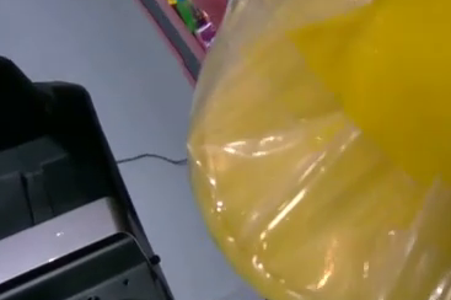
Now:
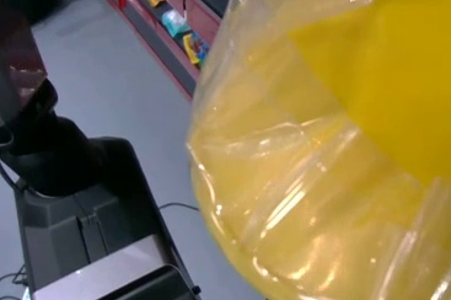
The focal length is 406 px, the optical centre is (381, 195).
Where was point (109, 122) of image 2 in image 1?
[81, 63]
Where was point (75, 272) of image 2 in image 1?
[16, 234]
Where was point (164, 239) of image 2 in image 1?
[119, 202]
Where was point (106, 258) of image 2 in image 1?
[52, 221]
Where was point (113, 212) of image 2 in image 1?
[62, 169]
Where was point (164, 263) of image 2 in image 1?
[118, 230]
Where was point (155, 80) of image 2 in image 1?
[132, 20]
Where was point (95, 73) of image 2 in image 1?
[64, 7]
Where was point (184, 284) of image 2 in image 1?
[141, 253]
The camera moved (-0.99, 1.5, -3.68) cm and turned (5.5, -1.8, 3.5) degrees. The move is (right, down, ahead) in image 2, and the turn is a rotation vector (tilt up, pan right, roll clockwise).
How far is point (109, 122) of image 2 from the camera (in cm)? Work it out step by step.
In image 1: (81, 63)
Lens distortion: small
Corrected for the turn = (81, 63) rotated by (-5.5, 1.8, -3.5) degrees = (101, 124)
Parallax in x = 101 - 109 = -8 px, too small to triangulate
Depth: about 169.9 cm
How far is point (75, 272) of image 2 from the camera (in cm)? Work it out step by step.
In image 1: (16, 234)
Lens distortion: small
Corrected for the turn = (16, 234) rotated by (-5.5, 1.8, -3.5) degrees = (37, 294)
Parallax in x = 37 - 75 = -38 px
Pixels from centre = 37 - 381 = -344 px
Depth = (focal length * move right - pixels from centre * move ahead) / parallax = (406 * (-0.99) - (-344) * (-3.68)) / (-38) = (-401.94 - 1265.92) / (-38) = -1667.86 / (-38) = 43.9 cm
